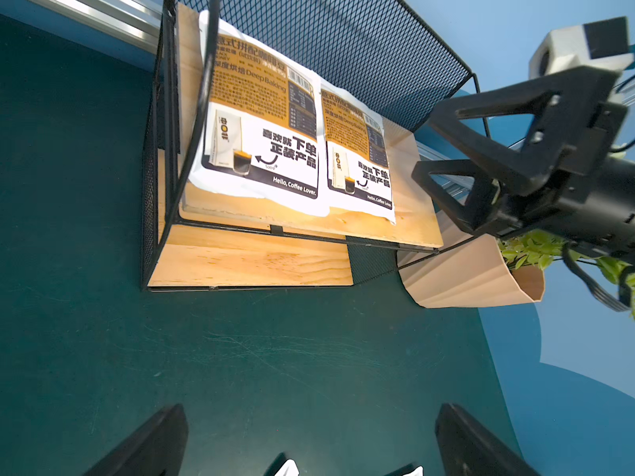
The left-right offset of the tan flower pot near (466, 278) with respect to the end effector is 233 millimeters to the right.
Ignoring sideways offset, the tan flower pot near (466, 278) is ahead of the fingertips along the tool axis by 279 millimeters.
